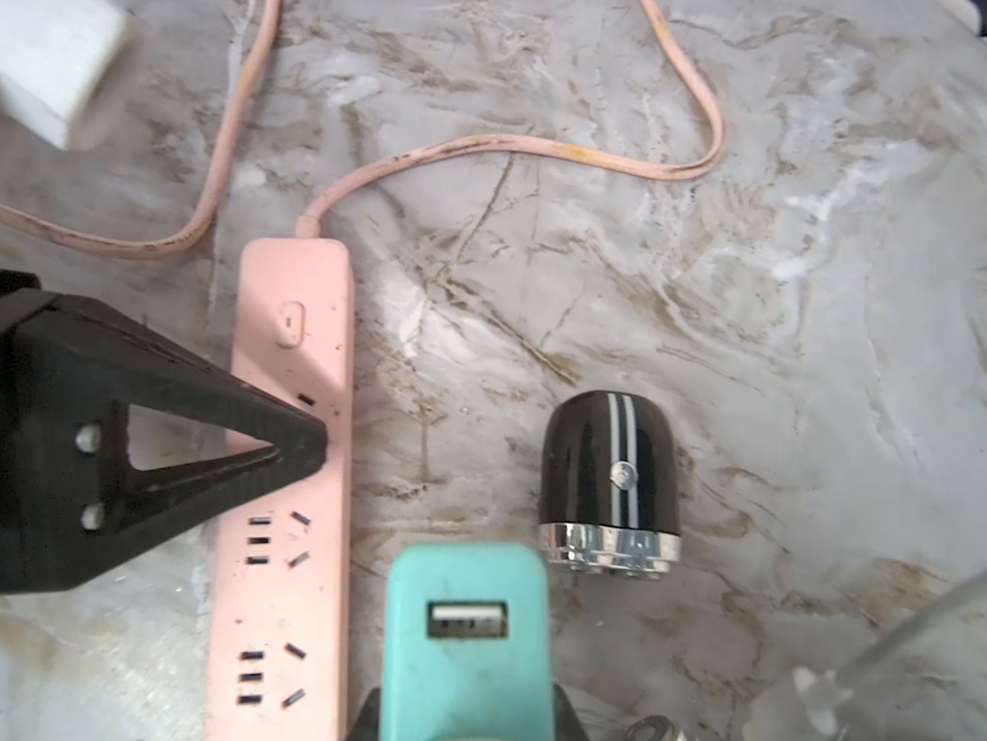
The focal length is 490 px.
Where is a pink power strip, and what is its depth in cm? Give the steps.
Position in the image: (283, 603)
Endpoints: (216, 544), (350, 553)
Size in pixels = sqrt((350 - 216)^2 + (553 - 544)^2) = 134 px
Actual size: about 4.7 cm
Distance = focal length * actual size / size in pixels = 490 * 4.7 / 134 = 17.2 cm
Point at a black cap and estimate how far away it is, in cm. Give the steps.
Position in the image: (607, 482)
Endpoints: (606, 572), (617, 392)
Size in pixels = sqrt((617 - 606)^2 + (572 - 392)^2) = 180 px
Actual size: about 6.7 cm
Distance = focal length * actual size / size in pixels = 490 * 6.7 / 180 = 18.2 cm
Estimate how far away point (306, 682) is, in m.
0.169
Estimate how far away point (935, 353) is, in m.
0.258
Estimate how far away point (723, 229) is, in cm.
26.4
